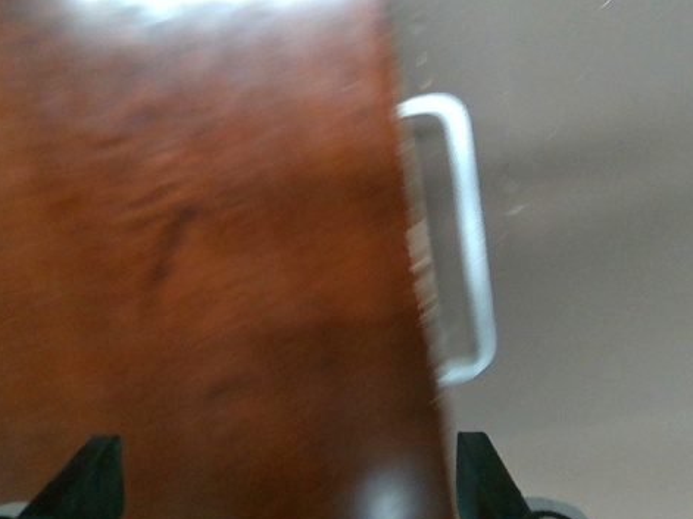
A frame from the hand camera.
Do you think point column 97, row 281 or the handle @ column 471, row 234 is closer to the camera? point column 97, row 281
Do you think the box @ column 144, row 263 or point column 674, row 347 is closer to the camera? box @ column 144, row 263
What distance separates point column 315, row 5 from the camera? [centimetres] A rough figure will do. 23
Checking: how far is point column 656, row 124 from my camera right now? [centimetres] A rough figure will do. 45
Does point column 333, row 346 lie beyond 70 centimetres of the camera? no
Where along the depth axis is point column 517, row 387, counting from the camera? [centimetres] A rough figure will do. 52
